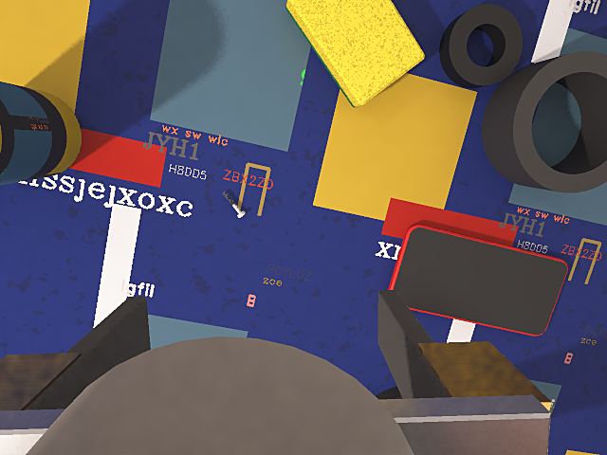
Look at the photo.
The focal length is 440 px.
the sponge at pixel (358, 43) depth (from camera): 32.8 cm.
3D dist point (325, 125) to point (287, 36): 7.5 cm.
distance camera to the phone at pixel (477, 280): 39.7 cm.
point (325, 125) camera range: 36.5 cm.
